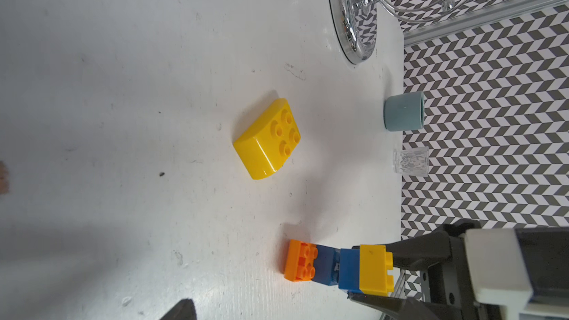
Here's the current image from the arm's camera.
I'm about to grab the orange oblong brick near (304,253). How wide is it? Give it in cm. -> 2.5
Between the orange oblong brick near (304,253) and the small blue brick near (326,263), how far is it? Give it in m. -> 0.024
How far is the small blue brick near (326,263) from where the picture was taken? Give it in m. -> 0.211
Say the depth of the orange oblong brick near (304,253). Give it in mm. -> 206
